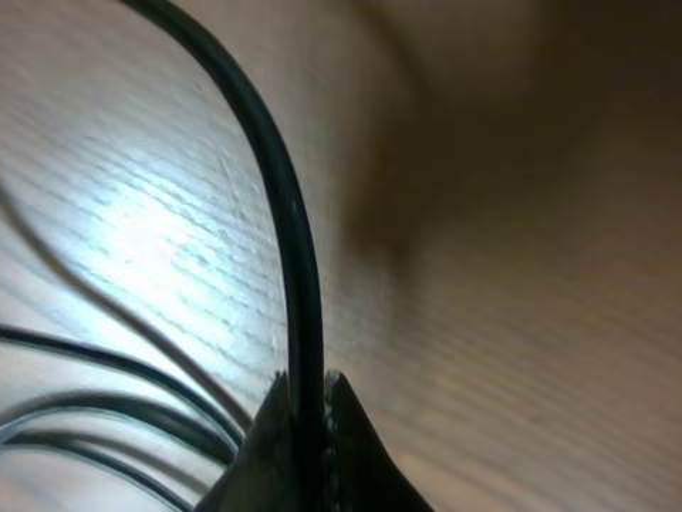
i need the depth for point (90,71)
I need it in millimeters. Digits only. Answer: 112
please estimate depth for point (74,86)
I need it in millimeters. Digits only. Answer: 113
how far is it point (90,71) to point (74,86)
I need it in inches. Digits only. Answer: 0.2
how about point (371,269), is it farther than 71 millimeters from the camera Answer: yes
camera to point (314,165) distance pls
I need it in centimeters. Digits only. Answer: 12.2
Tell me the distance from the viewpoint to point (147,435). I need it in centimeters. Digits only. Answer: 14.8
